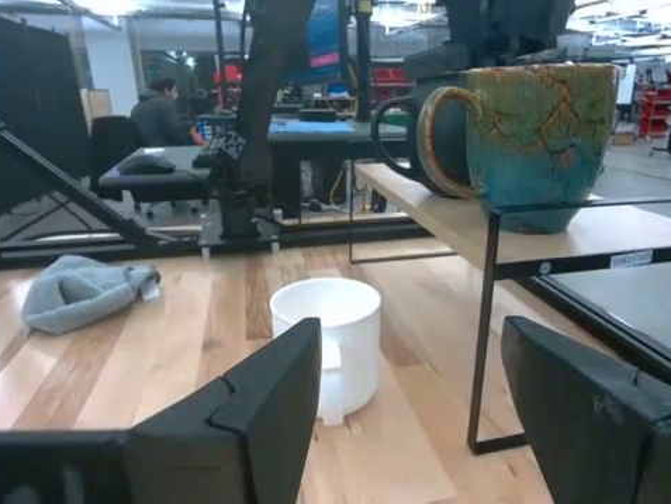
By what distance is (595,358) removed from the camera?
7.7 centimetres

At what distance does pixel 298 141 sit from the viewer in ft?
3.589

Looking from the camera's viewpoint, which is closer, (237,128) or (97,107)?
(237,128)

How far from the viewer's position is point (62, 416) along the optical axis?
38.5cm

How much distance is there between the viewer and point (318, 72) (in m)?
1.048

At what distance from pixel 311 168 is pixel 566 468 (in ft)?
3.818

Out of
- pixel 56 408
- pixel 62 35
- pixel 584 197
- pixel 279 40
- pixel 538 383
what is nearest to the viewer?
pixel 538 383

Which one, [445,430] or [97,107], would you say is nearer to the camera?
[445,430]

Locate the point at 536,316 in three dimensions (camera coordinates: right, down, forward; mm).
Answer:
(235, 75, 515)

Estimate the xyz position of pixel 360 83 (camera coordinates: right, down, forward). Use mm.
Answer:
(91, -592, 1605)

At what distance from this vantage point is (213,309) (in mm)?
564

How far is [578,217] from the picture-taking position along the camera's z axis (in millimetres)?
365

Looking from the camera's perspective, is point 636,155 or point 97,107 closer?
point 97,107

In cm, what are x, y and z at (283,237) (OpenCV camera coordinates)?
(-8.6, -2.5, 77.6)

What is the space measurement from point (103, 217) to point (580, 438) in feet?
2.496

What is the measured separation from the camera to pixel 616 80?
281 mm

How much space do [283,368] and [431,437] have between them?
30.3cm

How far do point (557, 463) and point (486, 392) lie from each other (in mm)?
338

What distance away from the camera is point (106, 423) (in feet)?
1.227

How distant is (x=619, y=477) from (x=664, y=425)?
0.012 meters

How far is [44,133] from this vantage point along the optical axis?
3.703m

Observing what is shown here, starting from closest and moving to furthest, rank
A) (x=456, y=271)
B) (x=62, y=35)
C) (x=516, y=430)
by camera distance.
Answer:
(x=516, y=430) < (x=456, y=271) < (x=62, y=35)

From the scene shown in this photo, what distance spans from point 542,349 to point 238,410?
0.055 metres
